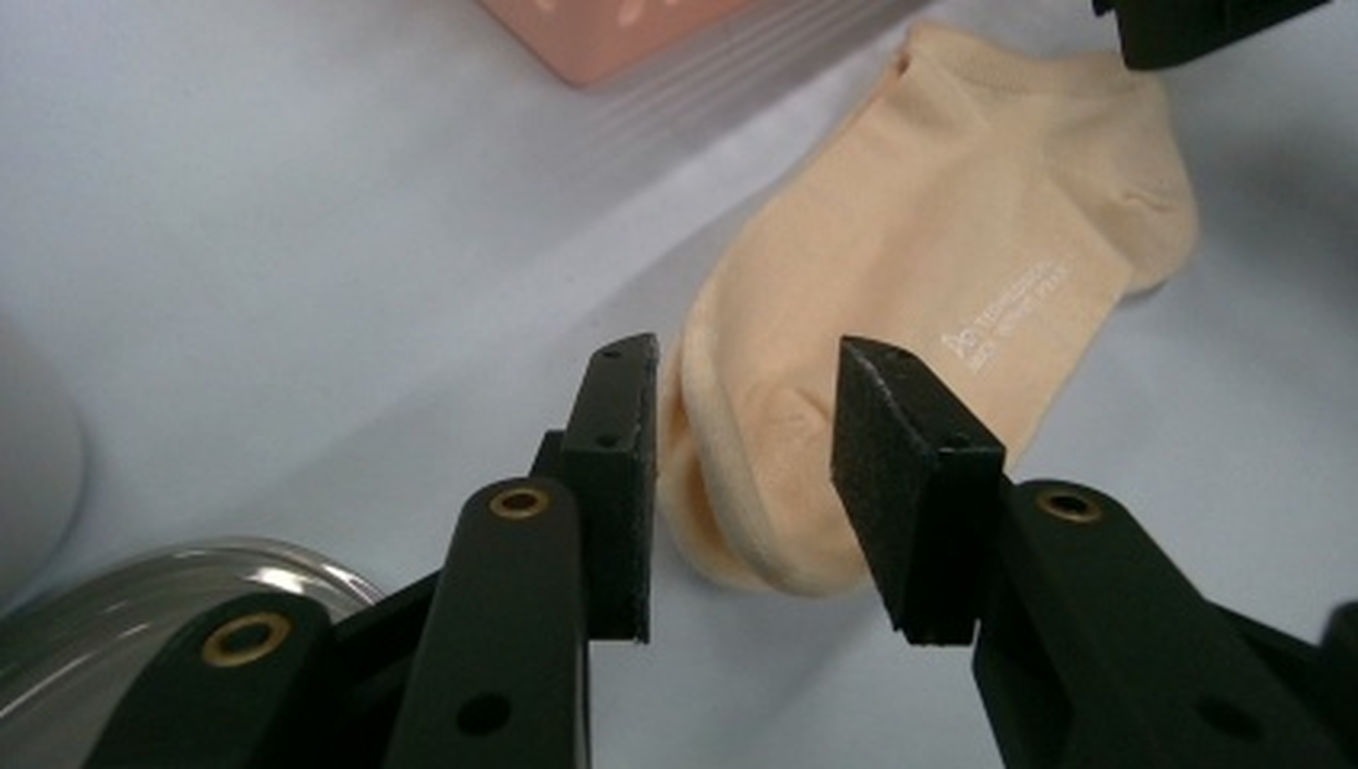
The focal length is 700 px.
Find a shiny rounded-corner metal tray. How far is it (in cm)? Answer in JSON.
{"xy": [81, 639], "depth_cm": 10.2}
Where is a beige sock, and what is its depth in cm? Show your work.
Pixel: (981, 213)
Edges: (776, 197), (1037, 418)
Size in the image = √((1037 - 776)² + (418 - 197)²) = 342 px
True size ≈ 7.9 cm
Distance = focal length × true size / size in the image = 700 × 7.9 / 342 = 16.2 cm
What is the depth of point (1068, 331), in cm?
17.1
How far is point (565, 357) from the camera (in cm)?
14.4
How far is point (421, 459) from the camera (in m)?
0.129
